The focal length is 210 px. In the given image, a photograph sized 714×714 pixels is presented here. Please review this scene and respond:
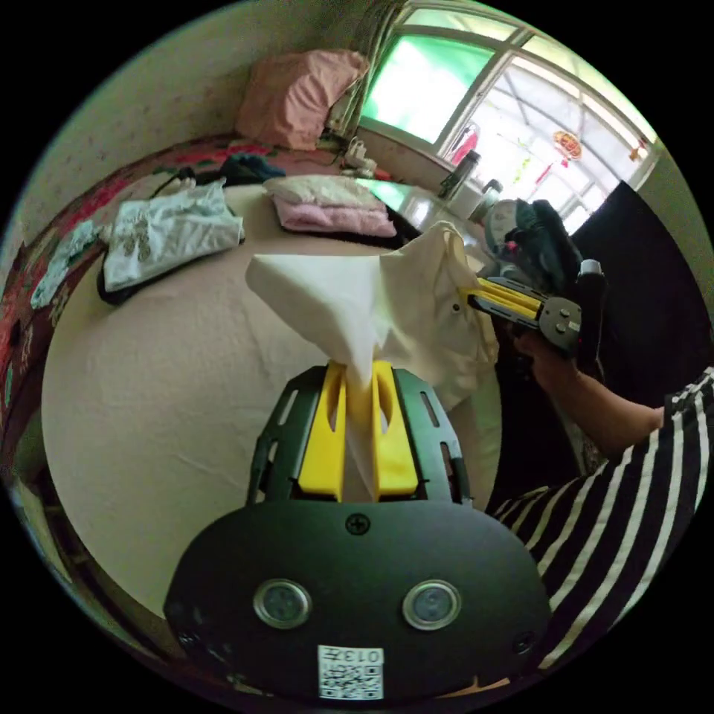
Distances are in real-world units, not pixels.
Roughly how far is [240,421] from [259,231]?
395mm

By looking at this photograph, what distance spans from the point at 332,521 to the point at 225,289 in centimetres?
37.7

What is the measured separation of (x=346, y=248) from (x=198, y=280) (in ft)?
1.045

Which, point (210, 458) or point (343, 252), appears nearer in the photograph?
point (210, 458)

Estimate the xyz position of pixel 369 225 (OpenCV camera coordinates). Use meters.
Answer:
(0.021, -0.334, 0.447)

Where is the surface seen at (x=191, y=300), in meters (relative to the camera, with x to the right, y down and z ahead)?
(-0.283, -0.103, 0.270)

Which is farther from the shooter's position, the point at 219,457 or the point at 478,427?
the point at 478,427

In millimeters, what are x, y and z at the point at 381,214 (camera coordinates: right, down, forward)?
(54, -392, 472)

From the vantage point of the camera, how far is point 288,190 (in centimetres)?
34.5

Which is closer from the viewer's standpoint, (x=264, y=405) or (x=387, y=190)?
(x=264, y=405)

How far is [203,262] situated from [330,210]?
0.970ft

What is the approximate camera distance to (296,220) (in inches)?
14.60

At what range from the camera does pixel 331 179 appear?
46.0 cm

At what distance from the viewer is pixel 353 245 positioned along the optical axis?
0.449 meters

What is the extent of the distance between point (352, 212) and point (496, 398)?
55.3 centimetres

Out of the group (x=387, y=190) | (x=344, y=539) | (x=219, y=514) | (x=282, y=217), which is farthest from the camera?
(x=387, y=190)

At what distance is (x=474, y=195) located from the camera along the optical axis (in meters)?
0.632

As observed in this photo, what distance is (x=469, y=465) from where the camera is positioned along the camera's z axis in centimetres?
32.0

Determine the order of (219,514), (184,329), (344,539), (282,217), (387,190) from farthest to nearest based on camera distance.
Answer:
(387,190), (282,217), (184,329), (219,514), (344,539)

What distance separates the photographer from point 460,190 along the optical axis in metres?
0.648

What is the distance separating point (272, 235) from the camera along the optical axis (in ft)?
1.248

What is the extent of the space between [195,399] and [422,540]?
0.982 ft

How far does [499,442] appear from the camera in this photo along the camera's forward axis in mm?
368
